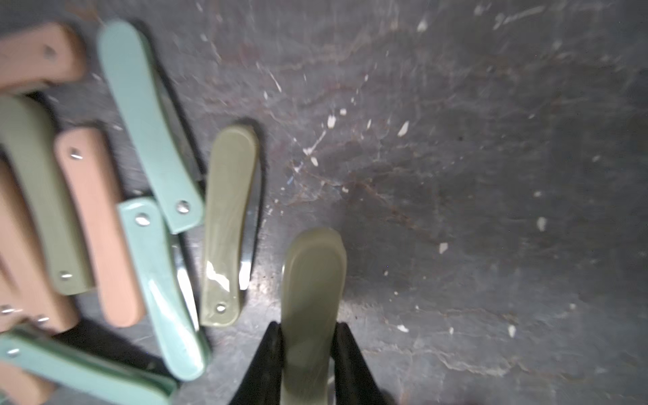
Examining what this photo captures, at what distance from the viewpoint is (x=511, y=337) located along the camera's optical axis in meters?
0.125

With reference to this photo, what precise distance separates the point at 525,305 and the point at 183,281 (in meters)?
0.186

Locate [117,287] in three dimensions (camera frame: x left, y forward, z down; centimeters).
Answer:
(10.4, 12.1, 4.2)

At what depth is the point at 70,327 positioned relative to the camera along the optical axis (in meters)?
0.131

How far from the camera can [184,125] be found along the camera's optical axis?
0.383 ft

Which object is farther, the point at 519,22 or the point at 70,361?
the point at 70,361

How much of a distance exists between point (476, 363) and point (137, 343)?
0.195 metres

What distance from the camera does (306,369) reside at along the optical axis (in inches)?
3.47

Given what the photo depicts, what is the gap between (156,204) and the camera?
0.385 feet

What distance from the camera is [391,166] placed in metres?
0.116

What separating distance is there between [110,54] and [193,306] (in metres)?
0.124

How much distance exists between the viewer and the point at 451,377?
129mm

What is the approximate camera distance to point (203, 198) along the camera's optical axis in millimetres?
119

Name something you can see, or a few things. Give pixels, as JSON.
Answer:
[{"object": "glossy olive-green fruit knife", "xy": [312, 273]}]

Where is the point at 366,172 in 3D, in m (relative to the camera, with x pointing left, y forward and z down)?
(-0.028, 0.116, -0.015)

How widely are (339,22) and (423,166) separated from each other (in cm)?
7.7
